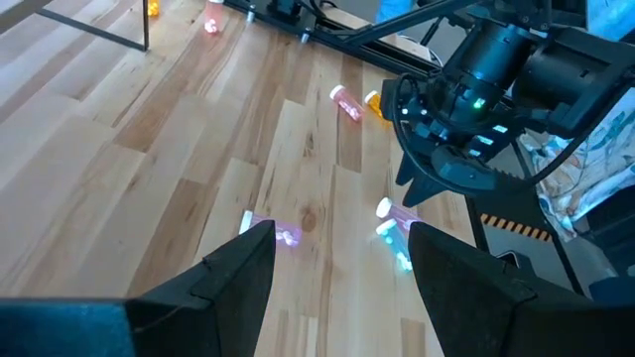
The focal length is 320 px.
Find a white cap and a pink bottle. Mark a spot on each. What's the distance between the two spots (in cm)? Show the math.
White cap: at (384, 204), depth ≈ 42.0 cm
Pink bottle: at (340, 95), depth ≈ 52.1 cm
Difference across the image ≈ 17.7 cm
Depth difference = 52.1 - 42.0 = 10.1 cm
Total distance = √(difference across the image² + depth difference²) = √(17.7² + 10.1²) = 20.4 cm
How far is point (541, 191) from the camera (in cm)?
210.8
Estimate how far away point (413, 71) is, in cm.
64.9
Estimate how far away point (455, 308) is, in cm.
8.0
